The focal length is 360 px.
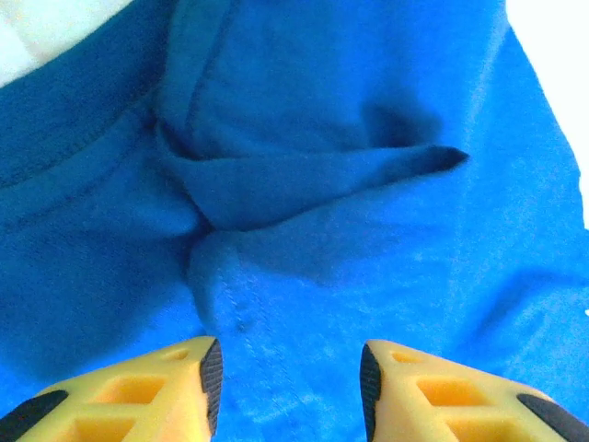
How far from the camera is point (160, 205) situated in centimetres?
9.5

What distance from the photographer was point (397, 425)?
0.217ft

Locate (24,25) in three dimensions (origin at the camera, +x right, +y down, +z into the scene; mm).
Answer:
(-58, -44, 79)

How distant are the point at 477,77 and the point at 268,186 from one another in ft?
0.266

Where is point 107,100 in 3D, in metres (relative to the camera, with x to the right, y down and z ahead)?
(-0.041, -0.028, 0.082)

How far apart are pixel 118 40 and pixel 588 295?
0.280m

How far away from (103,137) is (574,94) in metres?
0.217

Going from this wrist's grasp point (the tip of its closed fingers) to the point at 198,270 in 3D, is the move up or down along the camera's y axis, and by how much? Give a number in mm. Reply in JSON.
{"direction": "up", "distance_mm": 21}

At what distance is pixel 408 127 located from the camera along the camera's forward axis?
0.117m

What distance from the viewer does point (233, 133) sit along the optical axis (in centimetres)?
9.2

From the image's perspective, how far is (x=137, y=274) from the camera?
99 millimetres

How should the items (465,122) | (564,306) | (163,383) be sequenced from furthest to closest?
(564,306) → (465,122) → (163,383)

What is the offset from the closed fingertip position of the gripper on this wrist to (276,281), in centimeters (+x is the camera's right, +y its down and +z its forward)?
(-0.4, -1.7, 1.5)

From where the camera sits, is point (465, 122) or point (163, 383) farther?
point (465, 122)

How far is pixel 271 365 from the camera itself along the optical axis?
11.7cm

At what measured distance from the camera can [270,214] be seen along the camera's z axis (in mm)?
102

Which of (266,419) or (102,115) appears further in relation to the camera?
(266,419)

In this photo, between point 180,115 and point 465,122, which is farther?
point 465,122

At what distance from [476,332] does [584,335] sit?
134 millimetres

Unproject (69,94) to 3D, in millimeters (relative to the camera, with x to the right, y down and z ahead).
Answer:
(-48, -28, 78)

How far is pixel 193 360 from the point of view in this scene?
7.6cm

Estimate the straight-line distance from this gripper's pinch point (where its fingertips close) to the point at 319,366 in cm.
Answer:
3.9

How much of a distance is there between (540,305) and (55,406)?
227 millimetres

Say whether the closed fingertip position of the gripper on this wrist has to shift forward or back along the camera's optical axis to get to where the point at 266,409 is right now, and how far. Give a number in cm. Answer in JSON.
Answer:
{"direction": "forward", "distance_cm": 3.0}

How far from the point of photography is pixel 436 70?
112 mm

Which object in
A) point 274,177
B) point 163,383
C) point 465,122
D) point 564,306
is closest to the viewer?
point 163,383
